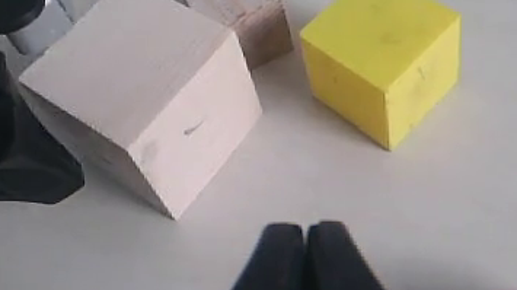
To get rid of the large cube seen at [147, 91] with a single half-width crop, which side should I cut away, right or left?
left
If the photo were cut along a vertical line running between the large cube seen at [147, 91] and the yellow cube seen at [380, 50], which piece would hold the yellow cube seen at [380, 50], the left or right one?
right
